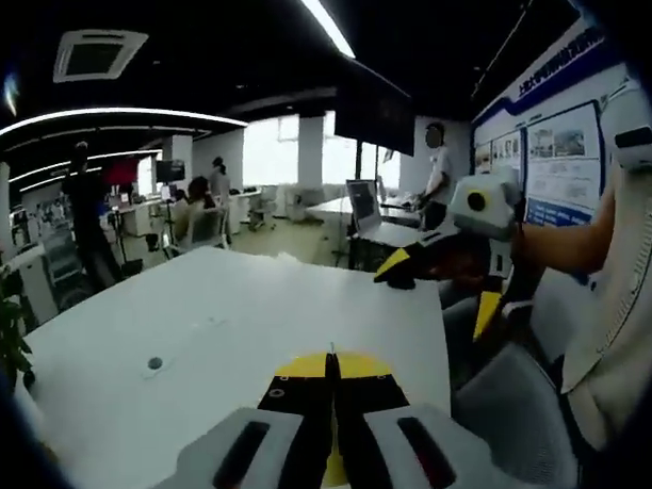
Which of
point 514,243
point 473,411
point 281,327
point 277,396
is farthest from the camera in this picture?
point 281,327

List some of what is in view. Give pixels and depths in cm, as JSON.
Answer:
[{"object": "block", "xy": [353, 364], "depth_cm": 8.5}]

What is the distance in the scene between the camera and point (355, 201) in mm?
944

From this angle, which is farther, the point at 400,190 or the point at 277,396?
the point at 400,190

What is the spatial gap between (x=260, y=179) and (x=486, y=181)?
563.6 centimetres

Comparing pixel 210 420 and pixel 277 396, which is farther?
pixel 210 420

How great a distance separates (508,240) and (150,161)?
7.42 meters

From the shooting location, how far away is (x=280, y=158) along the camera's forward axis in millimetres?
5028

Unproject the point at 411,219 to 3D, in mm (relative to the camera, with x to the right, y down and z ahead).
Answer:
(753, -218, 1876)

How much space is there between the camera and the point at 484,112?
246.6 cm

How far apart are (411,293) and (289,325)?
415mm

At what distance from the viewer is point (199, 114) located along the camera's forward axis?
139.16 inches

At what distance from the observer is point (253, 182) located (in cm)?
537.7

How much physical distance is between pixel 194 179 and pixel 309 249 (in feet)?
6.76

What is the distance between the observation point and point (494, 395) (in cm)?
21.4

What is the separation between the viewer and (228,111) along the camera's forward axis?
13.350ft

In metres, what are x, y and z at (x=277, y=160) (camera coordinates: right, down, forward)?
(-1.167, -2.018, 5.060)

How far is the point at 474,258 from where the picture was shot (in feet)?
0.75
